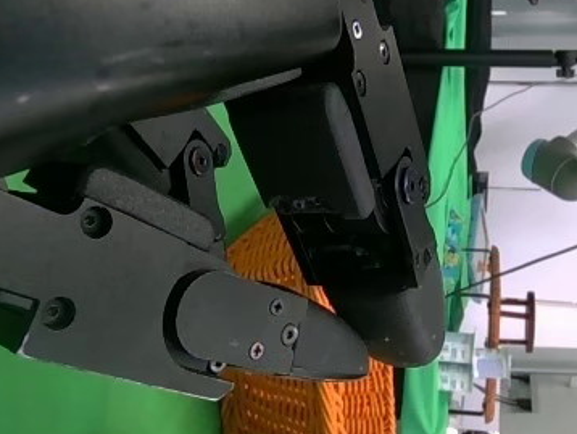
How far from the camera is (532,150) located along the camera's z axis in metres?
1.62

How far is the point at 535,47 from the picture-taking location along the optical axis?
169.2 centimetres

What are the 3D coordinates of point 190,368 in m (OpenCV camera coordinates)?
(-0.019, 0.029, 0.124)

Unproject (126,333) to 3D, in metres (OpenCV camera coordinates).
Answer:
(-0.027, 0.020, 0.111)

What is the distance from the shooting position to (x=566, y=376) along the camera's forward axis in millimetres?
1558

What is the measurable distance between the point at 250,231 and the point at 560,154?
134.8 centimetres

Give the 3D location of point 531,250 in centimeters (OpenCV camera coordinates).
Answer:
(88.8, 12.4, 222.6)

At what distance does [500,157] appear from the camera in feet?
6.98

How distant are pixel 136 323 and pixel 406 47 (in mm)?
848

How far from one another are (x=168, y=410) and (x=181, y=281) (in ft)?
0.82

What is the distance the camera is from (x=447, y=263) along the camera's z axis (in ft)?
3.46

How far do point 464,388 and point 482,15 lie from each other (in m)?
0.72

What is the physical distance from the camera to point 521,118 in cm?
203.8

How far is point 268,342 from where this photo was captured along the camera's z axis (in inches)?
5.49

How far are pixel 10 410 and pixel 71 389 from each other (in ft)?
0.11

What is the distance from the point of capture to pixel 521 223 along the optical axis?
221.1 centimetres

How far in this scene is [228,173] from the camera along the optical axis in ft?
1.35
